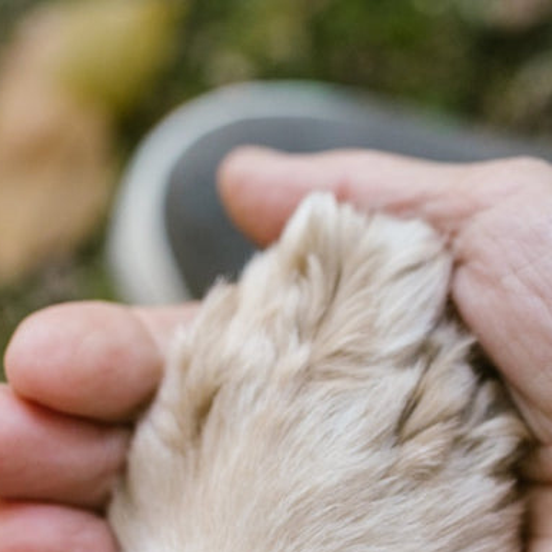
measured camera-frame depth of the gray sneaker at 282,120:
38.5 centimetres.
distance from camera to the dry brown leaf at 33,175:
41.5 centimetres.
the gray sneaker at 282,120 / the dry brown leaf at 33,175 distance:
7.2 centimetres.
